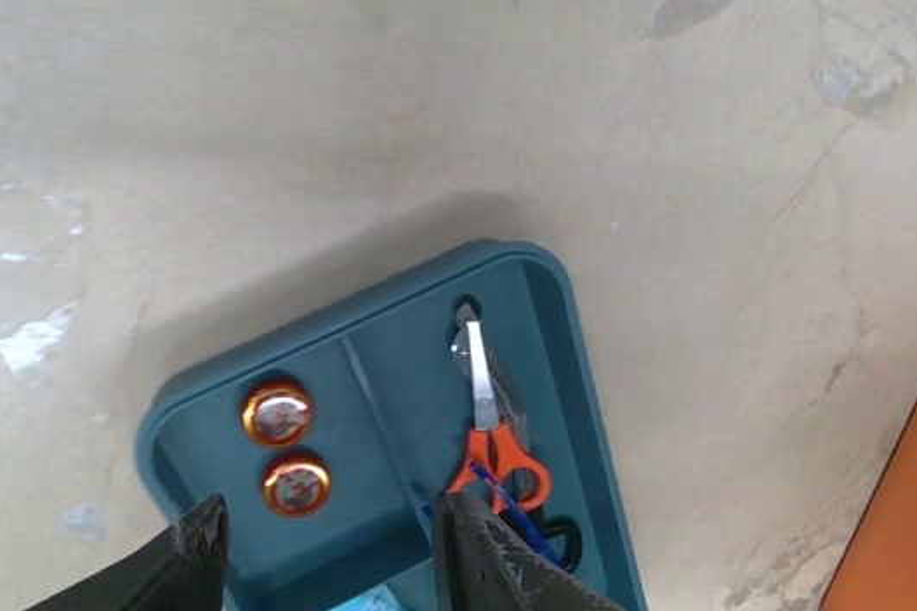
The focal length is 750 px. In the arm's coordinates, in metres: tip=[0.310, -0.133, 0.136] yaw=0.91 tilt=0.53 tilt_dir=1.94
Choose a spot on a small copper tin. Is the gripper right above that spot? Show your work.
Small copper tin: pixel (299, 479)
Where the gripper would land: (268, 351)
Error right in the picture ≈ 0.011 m
Error up in the picture ≈ -0.058 m
Picture right, in the arm's axes = (cos(yaw), sin(yaw)) = (cos(0.91), sin(0.91)) = (0.614, 0.790)
Picture up, in the arm's axes = (-sin(yaw), cos(yaw)) = (-0.790, 0.614)
Move = error right × picture right + error up × picture up = 0.011 × (0.614, 0.790) + (-0.058) × (-0.790, 0.614) = (0.053, -0.027) m
Target = tip + move = (0.310, -0.133) + (0.053, -0.027) = (0.363, -0.160) m
Length of the move = √(0.053² + (-0.027)²) = 0.059 m
Lined up (within 0.02 m)? 0.059 ≥ 0.02, so no
